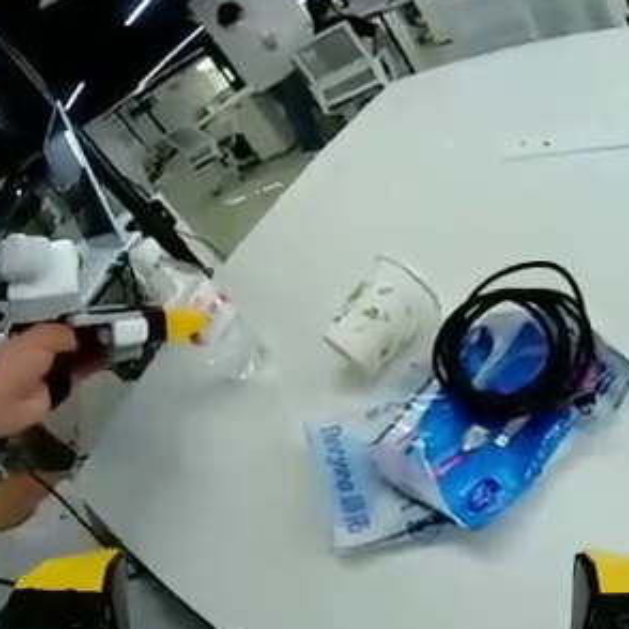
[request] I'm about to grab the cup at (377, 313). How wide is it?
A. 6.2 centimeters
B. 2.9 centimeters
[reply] A. 6.2 centimeters
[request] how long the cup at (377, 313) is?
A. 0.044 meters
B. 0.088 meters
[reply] B. 0.088 meters
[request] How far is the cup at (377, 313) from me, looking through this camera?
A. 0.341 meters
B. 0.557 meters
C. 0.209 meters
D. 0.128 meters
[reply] A. 0.341 meters
